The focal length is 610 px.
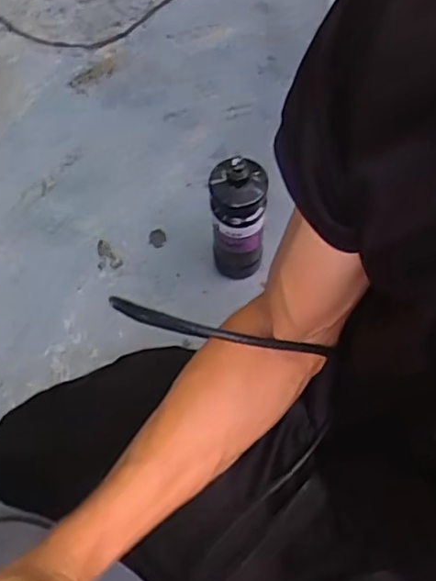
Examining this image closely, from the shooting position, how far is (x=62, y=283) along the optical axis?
40.73 inches

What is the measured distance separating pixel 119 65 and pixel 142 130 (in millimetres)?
177

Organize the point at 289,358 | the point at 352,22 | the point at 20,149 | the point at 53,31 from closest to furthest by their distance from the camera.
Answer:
the point at 352,22 < the point at 289,358 < the point at 20,149 < the point at 53,31

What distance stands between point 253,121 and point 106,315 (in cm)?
47.8

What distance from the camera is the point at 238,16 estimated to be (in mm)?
1288

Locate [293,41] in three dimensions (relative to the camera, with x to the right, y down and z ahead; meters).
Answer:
(0.155, -0.513, 1.248)

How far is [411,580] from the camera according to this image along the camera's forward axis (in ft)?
1.790

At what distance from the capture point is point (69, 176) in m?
1.124

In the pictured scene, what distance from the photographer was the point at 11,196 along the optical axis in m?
1.100

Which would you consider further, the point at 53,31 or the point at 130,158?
the point at 53,31

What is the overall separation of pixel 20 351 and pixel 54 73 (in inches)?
23.48

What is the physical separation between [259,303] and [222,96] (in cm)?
80.9

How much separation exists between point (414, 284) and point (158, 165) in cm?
88.2

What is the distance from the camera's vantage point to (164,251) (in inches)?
41.82

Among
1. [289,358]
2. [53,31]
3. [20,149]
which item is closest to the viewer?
[289,358]

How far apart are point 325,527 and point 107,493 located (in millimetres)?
243

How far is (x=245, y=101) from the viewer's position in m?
1.196

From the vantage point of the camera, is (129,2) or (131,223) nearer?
(131,223)

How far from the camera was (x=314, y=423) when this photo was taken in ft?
2.020

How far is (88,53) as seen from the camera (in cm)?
124.1

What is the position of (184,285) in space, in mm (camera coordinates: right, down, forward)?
(-57, -8, 1045)

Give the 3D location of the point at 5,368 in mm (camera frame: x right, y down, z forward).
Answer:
(-339, 125, 970)

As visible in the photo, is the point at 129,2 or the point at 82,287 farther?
the point at 129,2
